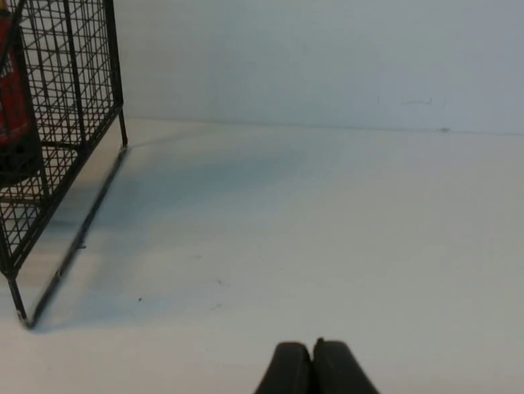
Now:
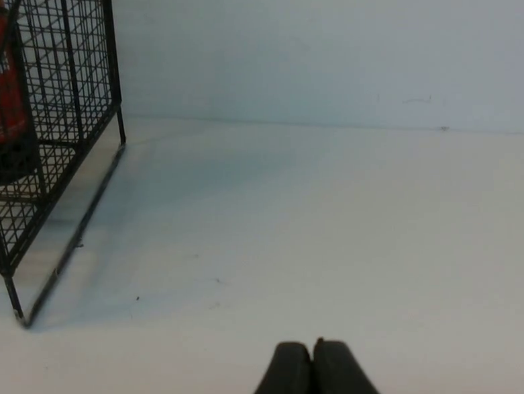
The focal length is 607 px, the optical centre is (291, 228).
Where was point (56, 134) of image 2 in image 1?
[59, 136]
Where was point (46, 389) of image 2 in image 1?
[49, 390]
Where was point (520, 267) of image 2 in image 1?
[521, 268]
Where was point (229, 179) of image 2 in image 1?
[230, 180]
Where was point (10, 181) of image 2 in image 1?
[13, 182]
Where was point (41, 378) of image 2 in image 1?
[44, 379]
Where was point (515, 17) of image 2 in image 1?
[516, 20]
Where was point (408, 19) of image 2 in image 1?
[410, 21]
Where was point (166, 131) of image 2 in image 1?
[168, 133]
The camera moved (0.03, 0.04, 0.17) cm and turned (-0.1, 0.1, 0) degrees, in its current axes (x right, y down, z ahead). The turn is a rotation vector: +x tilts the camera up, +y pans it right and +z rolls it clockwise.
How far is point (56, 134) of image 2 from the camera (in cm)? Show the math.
Match in image 1: (59, 136)
Lens distortion: small
Without the rotation = (59, 136) rotated by (0.1, -0.1, 0) degrees = (58, 135)
Parallax in x = 58 - 56 = 2 px, too small to triangulate
Estimated depth ≈ 45.7 cm
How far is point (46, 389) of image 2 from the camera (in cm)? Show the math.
Match in image 1: (49, 390)
Lens distortion: small
Without the rotation = (49, 390) rotated by (0.1, -0.1, 0) degrees = (48, 389)
Parallax in x = 48 - 46 = 2 px, too small to triangulate
Estimated depth ≈ 32.0 cm
